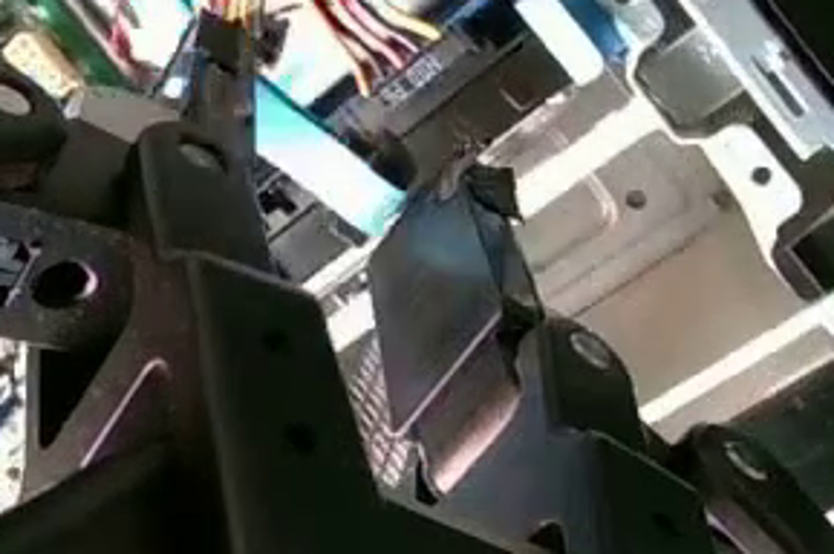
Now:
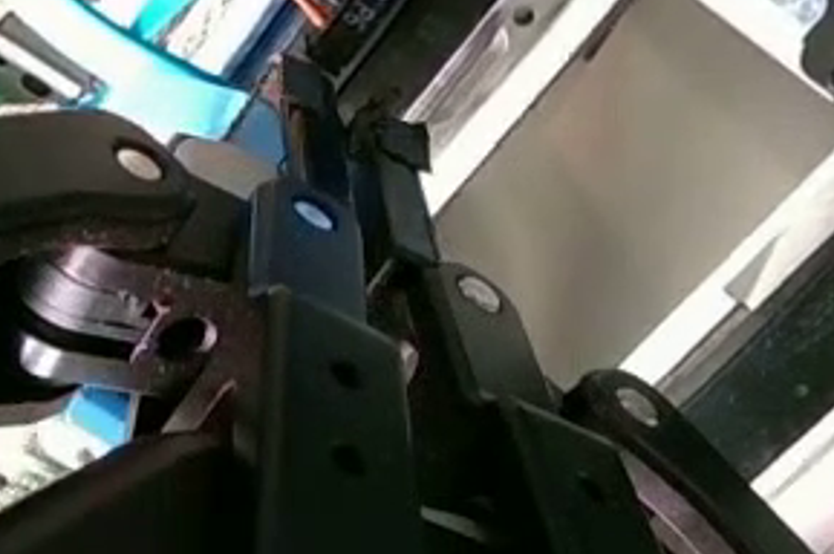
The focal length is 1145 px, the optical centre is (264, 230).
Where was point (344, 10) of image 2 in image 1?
[384, 86]
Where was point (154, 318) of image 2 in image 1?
moved
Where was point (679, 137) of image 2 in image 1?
[706, 323]
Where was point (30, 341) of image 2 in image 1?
moved
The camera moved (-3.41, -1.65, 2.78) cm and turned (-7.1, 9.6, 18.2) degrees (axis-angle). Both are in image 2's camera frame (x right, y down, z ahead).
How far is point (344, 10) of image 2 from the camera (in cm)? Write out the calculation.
In image 1: (384, 86)
Lens distortion: small
Corrected for the turn = (384, 86) rotated by (7.1, -9.6, -18.2) degrees = (120, -60)
Shift in x = 120 − 344 = -224 px
Pixels from centre = 120 − 264 = -144 px
Depth = (focal length × move right − pixels from centre × move ahead) ÷ shift = (1145 × (-3.41) − (-144) × 2.78) ÷ (-224) = (-3904.45 − (-400.32)) ÷ (-224) = -3504.13 ÷ (-224) = 15.6 cm
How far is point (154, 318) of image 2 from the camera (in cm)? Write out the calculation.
In image 1: it moved, so can't triangulate
Depth ≈ 11.0 cm
